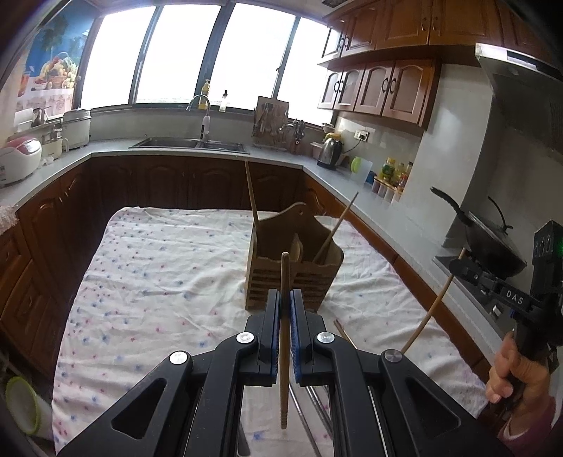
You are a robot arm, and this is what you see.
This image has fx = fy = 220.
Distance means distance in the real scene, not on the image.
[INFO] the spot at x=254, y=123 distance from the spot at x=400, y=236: 1316 mm.
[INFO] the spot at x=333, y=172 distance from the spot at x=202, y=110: 1168 mm.
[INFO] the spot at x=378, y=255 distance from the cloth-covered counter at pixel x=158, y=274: 619 mm.
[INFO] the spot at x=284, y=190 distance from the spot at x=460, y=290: 1199 mm.
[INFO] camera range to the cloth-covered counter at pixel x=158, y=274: 376 mm.
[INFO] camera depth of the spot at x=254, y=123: 1451 mm.
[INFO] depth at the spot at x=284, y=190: 1439 mm.
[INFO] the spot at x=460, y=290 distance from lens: 490 mm.
